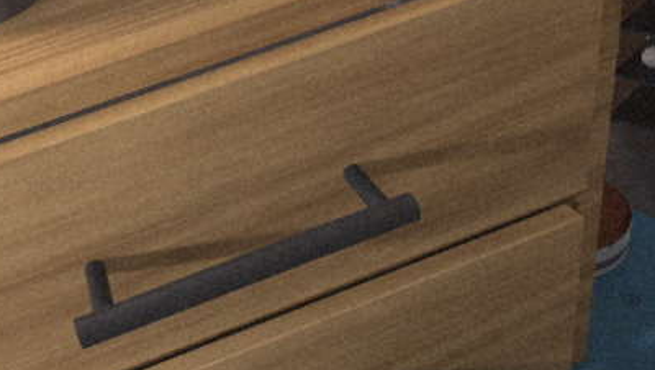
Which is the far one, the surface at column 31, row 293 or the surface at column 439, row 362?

The surface at column 439, row 362.

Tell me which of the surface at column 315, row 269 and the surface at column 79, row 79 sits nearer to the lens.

The surface at column 79, row 79.

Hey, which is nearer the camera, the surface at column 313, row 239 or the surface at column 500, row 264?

The surface at column 313, row 239.

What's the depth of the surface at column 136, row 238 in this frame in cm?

25.8 centimeters.

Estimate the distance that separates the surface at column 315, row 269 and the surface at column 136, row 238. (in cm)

8.4 centimeters.

